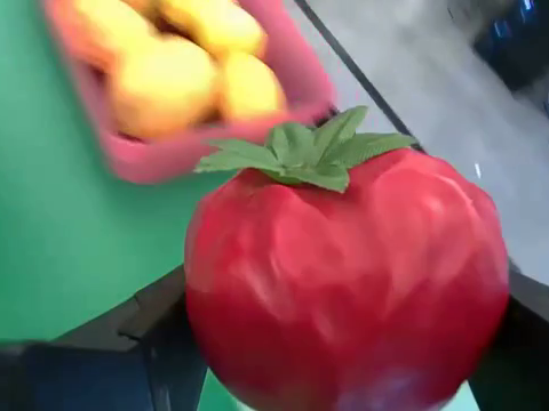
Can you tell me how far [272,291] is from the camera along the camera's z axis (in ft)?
0.204

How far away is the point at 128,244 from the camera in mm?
265

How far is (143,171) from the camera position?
268 millimetres

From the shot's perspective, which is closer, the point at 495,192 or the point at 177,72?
the point at 177,72

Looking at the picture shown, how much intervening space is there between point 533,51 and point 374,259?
286.5 centimetres

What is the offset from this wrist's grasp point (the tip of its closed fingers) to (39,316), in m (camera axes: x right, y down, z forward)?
(-0.156, 0.050, 0.119)

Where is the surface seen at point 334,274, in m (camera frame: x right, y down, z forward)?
(0.010, 0.012, 0.062)

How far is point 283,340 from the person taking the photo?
0.207ft

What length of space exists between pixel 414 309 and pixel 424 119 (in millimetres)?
2043

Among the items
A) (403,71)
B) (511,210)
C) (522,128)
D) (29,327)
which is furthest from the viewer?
(522,128)

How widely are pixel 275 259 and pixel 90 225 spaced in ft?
0.776

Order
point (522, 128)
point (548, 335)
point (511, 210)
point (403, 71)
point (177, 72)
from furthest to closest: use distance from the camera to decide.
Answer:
point (522, 128) > point (403, 71) > point (511, 210) > point (177, 72) > point (548, 335)

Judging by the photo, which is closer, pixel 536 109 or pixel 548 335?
pixel 548 335

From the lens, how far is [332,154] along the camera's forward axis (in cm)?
8.2

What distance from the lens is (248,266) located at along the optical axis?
0.212 ft

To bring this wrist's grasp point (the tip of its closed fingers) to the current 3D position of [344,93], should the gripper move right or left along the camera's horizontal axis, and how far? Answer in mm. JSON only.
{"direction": "right", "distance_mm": 324}

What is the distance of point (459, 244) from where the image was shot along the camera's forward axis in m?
0.064

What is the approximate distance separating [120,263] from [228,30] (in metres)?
0.213

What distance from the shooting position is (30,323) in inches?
8.84

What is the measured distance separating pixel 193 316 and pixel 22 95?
295mm

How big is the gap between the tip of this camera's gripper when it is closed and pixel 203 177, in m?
0.217

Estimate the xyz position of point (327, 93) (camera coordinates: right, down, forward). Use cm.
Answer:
(4.6, -9.8, 32.0)

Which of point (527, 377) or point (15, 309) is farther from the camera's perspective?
point (15, 309)

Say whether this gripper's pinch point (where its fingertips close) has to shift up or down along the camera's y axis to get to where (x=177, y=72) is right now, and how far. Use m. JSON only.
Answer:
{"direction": "up", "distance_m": 0.112}

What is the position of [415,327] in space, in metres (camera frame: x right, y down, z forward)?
(0.024, 0.021, 0.062)

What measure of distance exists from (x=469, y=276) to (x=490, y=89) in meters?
2.679

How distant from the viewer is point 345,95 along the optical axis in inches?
69.10
